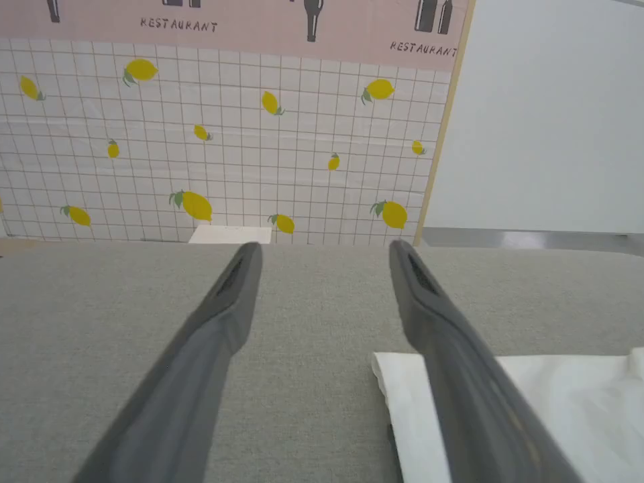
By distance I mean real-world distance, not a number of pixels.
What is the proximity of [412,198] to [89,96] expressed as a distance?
914mm

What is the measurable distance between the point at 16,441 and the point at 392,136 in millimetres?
914

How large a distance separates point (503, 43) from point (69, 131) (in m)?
1.258

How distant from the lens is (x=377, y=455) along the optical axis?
0.234 meters

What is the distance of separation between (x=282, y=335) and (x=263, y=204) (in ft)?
2.275

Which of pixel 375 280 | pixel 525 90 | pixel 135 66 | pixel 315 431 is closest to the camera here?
pixel 315 431

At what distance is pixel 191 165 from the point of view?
2.938 ft

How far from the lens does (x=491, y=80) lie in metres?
1.021

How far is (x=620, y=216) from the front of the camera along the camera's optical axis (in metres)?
1.329

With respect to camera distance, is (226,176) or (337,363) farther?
(226,176)

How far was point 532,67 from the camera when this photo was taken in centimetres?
101.6

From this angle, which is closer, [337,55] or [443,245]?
[337,55]

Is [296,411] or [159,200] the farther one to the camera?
[159,200]

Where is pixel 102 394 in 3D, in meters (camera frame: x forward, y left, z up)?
(0.253, 0.172, -0.121)

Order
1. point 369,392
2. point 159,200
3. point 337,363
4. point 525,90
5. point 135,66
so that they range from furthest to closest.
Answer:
1. point 525,90
2. point 159,200
3. point 135,66
4. point 337,363
5. point 369,392

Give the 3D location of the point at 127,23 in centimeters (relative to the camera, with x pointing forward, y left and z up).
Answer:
(71.5, 44.9, 50.5)

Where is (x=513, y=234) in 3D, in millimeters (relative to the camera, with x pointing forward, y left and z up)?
(1329, -761, 29)

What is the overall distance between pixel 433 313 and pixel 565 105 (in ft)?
4.418

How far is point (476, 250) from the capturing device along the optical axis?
0.525 m

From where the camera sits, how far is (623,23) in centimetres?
97.9

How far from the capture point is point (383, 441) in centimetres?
24.2

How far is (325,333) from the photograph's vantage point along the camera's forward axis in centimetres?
33.0

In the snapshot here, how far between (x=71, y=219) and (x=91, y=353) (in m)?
0.864
